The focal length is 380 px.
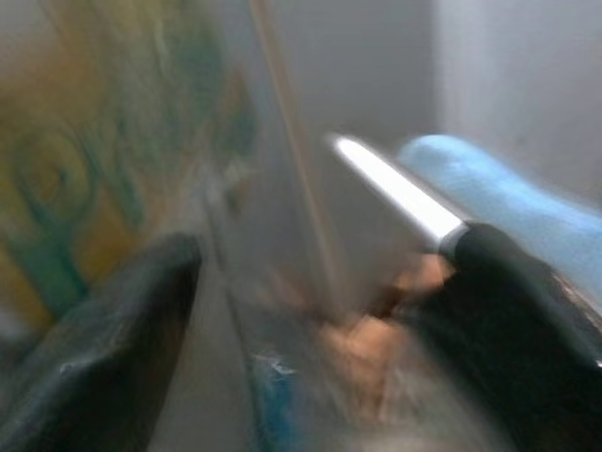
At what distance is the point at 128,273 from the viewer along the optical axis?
74 mm

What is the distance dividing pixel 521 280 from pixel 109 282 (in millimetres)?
78

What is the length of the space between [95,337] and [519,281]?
0.07 meters

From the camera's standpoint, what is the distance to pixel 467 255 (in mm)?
87

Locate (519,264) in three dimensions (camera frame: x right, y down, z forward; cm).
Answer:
(4.2, 0.8, 7.3)

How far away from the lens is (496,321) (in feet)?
0.25

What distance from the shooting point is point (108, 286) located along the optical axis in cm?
7.1

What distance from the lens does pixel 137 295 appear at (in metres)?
0.07

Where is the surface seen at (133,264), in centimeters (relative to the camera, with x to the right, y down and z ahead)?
(-3.5, 0.9, 7.9)

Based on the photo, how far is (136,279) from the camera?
7.2 cm

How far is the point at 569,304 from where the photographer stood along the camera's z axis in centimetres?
6.5

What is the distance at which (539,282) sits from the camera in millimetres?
69

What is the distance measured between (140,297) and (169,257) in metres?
0.02

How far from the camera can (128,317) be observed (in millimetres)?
62

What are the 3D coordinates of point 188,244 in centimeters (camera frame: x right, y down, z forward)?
(-2.8, 0.6, 9.4)
